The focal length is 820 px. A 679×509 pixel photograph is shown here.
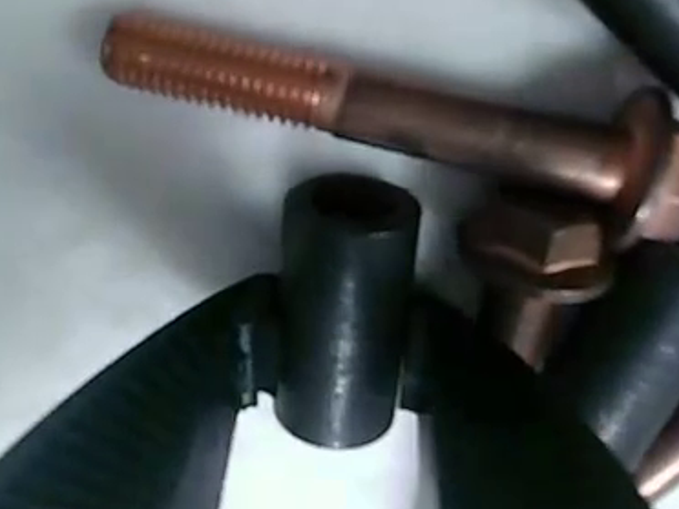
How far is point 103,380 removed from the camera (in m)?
0.102

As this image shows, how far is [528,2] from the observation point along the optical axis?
93 millimetres

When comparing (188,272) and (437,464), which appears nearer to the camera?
(437,464)

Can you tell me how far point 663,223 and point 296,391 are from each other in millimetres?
50

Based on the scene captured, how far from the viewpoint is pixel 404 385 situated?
0.365 ft

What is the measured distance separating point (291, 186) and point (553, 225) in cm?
3.4

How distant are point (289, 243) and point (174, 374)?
21 mm

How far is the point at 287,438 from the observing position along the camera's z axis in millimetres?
125

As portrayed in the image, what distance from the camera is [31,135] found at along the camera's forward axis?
103mm

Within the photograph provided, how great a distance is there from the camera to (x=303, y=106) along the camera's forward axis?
0.296 feet

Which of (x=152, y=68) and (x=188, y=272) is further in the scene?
(x=188, y=272)

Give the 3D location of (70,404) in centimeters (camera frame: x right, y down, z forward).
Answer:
(-3.2, 1.8, 10.0)

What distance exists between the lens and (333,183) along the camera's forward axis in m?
0.104

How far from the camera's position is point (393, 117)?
9.0 cm

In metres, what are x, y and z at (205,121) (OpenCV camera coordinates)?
(-0.017, -0.017, 0.101)

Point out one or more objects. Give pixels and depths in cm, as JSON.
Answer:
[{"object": "short black sleeve", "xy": [344, 307], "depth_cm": 10.1}]

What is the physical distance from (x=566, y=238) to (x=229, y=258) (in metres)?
0.045

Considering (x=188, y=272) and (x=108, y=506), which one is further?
(x=188, y=272)
